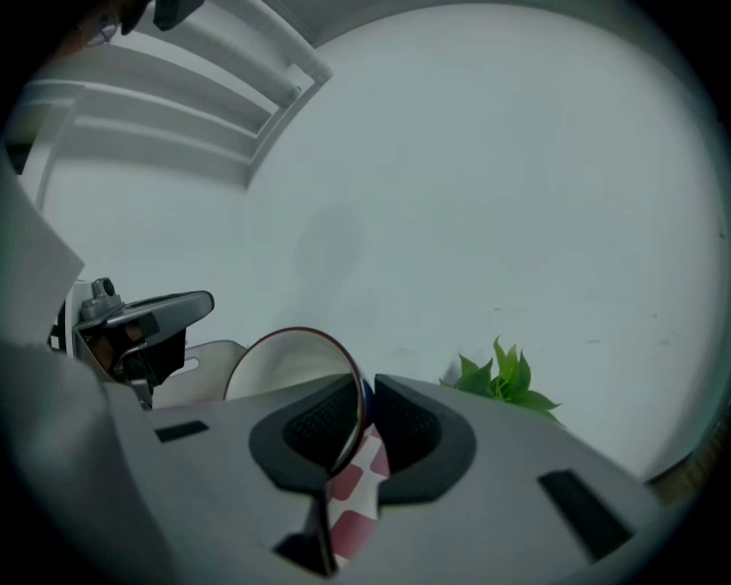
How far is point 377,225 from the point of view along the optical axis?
432 millimetres

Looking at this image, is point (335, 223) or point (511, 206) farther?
point (335, 223)

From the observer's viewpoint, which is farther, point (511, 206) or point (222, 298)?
point (222, 298)

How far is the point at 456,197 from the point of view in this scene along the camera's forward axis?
1.106ft

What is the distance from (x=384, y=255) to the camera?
431 millimetres

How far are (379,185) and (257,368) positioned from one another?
466mm

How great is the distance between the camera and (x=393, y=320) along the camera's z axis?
436 millimetres

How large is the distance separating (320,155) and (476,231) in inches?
21.39

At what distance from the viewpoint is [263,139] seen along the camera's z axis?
0.661 m

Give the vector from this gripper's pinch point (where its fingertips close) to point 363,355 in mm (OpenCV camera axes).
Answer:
(1, 147, 373)

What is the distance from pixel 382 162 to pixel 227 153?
0.834m

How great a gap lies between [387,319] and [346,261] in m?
0.198

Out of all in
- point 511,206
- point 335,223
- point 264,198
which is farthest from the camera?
point 264,198

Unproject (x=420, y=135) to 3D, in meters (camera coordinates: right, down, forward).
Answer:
(0.143, -0.394, 0.350)

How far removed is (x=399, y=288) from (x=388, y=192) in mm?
248

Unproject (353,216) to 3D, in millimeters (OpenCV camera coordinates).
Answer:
(-35, -198, 461)

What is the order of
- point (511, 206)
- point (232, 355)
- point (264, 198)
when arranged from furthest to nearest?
1. point (264, 198)
2. point (232, 355)
3. point (511, 206)

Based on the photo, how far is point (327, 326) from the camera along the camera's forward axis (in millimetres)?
534

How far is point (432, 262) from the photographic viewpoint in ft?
1.246

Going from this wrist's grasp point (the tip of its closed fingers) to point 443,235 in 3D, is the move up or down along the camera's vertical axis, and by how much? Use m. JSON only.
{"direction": "up", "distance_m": 0.169}

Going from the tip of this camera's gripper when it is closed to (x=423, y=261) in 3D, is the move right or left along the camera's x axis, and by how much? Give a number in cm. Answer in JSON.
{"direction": "right", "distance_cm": 14.1}

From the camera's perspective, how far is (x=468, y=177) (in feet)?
1.041

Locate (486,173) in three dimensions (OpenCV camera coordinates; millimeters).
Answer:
(269, -256, 298)

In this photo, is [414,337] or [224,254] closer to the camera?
[414,337]

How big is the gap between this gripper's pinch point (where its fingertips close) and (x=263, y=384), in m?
0.084

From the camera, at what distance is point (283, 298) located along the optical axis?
62.1 cm

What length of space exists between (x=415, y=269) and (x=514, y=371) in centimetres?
28.6
